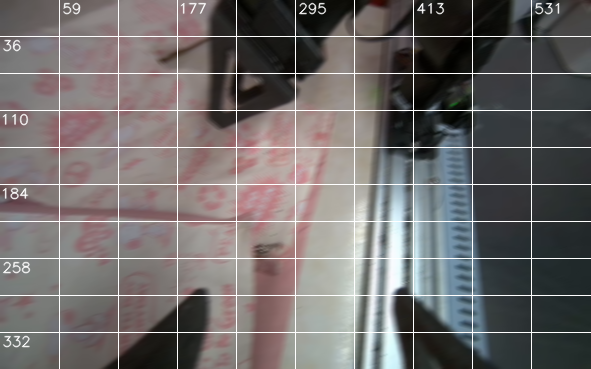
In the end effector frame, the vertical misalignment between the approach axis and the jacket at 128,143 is 14 millimetres up.
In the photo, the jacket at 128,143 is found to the left of the gripper.
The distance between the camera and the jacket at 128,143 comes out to 251 millimetres.
